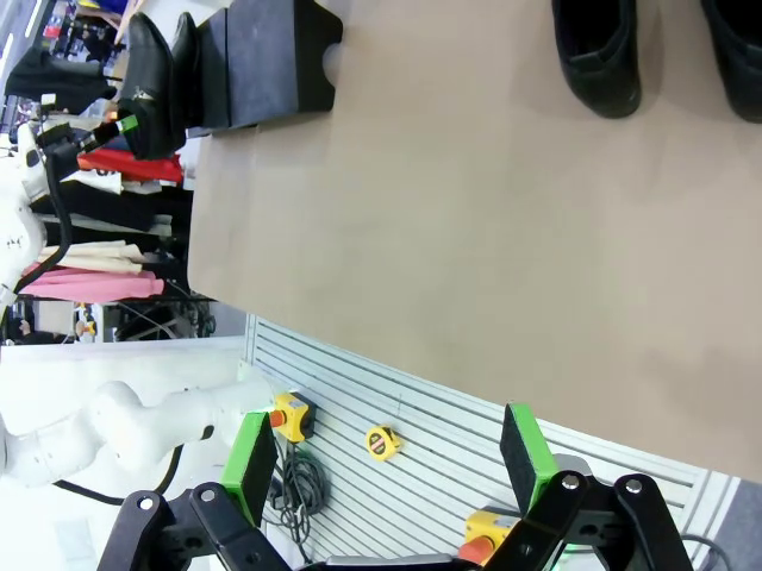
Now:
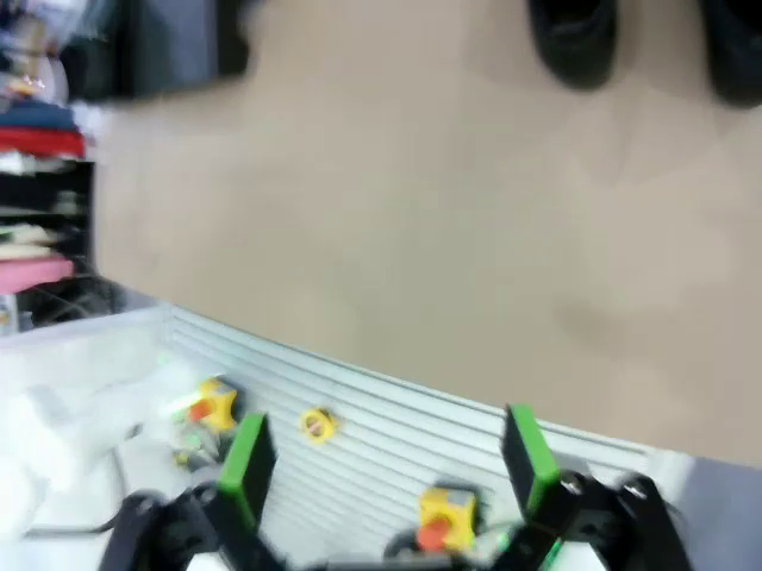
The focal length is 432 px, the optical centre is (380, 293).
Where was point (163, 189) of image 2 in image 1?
[254, 213]
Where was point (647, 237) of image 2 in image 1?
[678, 252]
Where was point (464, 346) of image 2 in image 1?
[511, 359]
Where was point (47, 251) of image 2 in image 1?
[139, 268]
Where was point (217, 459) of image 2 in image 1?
[282, 474]
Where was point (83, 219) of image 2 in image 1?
[179, 246]
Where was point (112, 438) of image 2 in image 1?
[184, 434]
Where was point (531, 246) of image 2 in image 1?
[572, 264]
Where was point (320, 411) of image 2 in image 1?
[384, 429]
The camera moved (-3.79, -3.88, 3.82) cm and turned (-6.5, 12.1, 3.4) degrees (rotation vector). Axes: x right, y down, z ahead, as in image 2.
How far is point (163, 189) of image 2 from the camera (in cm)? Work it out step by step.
In image 1: (254, 213)
Lens distortion: too large to triangulate
Depth by eye ~ 63.8 cm
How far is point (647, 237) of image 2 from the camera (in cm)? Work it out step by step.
In image 1: (678, 252)
Lens distortion: too large to triangulate
Depth by eye ~ 30.6 cm
